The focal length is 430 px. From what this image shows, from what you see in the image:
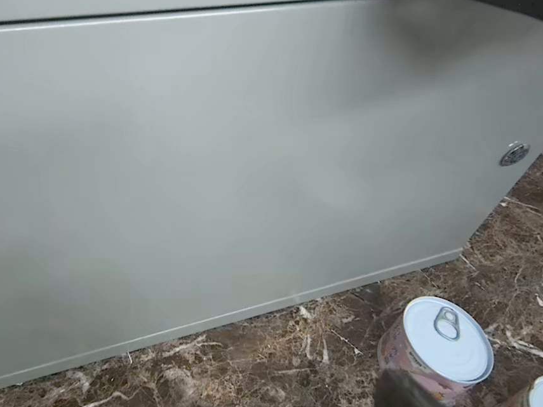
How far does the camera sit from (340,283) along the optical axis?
0.509 m

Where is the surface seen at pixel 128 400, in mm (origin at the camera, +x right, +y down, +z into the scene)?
(-132, 167, 388)

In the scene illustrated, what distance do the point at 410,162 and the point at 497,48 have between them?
0.327ft

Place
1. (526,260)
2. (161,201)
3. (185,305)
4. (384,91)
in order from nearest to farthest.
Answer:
(161,201) < (384,91) < (185,305) < (526,260)

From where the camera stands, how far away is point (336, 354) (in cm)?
47.6

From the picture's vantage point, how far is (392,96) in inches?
12.26

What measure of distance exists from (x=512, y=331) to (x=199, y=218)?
0.405 m

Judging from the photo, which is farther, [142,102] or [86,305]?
[86,305]

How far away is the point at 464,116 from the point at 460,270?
26.8 centimetres

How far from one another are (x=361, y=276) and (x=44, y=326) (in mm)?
338

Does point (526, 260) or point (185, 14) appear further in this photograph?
point (526, 260)

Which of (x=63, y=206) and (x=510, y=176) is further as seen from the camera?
(x=510, y=176)

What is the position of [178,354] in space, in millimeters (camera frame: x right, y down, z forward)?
(-94, 138, 426)

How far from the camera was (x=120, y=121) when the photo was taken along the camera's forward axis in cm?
21.6

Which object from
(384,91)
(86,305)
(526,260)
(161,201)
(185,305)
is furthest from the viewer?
(526,260)

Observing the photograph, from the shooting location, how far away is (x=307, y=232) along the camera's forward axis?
39.7 centimetres

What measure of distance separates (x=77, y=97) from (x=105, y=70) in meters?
0.019

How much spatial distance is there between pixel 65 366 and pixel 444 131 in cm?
37.7

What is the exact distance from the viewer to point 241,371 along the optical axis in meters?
0.435

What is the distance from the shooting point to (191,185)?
0.920 ft

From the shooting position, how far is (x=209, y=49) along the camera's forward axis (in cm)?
21.2

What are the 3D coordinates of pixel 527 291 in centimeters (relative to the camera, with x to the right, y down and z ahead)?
(28.5, 9.0, 60.0)

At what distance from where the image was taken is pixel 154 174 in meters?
0.257
